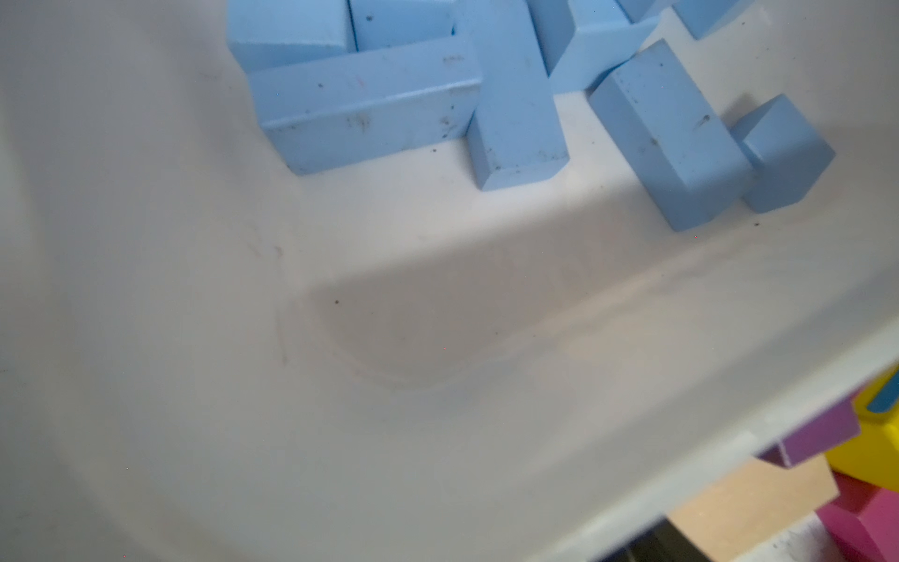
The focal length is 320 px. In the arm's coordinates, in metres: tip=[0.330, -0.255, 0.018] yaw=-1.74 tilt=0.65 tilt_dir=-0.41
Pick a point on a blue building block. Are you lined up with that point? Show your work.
Blue building block: pixel (694, 170)
Spot straight below the gripper: (444, 446)
Gap right in the picture: about 0.087 m
Gap up in the picture: about 0.086 m
Picture right, in the arm's axes = (cos(yaw), sin(yaw)) = (cos(-1.74), sin(-1.74)) = (-0.168, -0.986)
Picture up, in the arm's axes = (-sin(yaw), cos(yaw)) = (0.986, -0.168)
Move = gap right * picture right + gap up * picture up = 0.087 * (-0.168, -0.986) + 0.086 * (0.986, -0.168) = (0.070, -0.100) m
Target = tip + move = (0.330, -0.255) + (0.070, -0.100) = (0.400, -0.355) m
Length of the move = sqrt(0.070^2 + (-0.100)^2) = 0.122 m
Lined up (within 0.02 m)? 0.122 >= 0.02, so no
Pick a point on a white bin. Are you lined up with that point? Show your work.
White bin: pixel (372, 361)
Spot straight below the gripper: (444, 446)
Gap right in the picture: about -0.024 m
Gap up in the picture: about 0.025 m
Picture right, in the arm's axes = (cos(yaw), sin(yaw)) = (cos(-1.74), sin(-1.74)) = (-0.168, -0.986)
Picture up, in the arm's axes = (-sin(yaw), cos(yaw)) = (0.986, -0.168)
Move = gap right * picture right + gap up * picture up = -0.024 * (-0.168, -0.986) + 0.025 * (0.986, -0.168) = (0.029, 0.019) m
Target = tip + move = (0.330, -0.255) + (0.029, 0.019) = (0.359, -0.236) m
Length of the move = sqrt(0.029^2 + 0.019^2) = 0.035 m
Lined up (within 0.02 m)? 0.035 >= 0.02, so no
